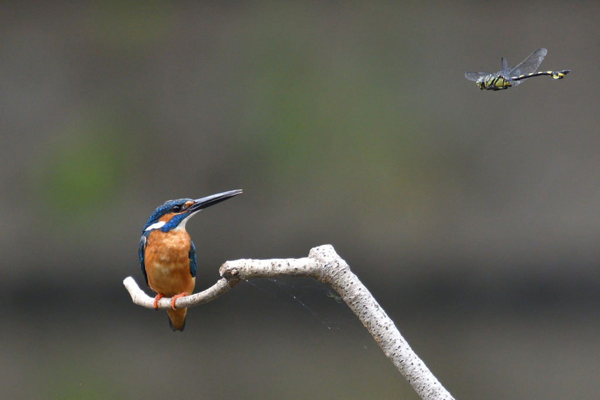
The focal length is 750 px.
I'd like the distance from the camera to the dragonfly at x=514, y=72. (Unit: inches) 22.9in
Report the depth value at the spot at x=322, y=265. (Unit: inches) 24.4in
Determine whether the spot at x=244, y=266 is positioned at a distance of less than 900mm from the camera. yep
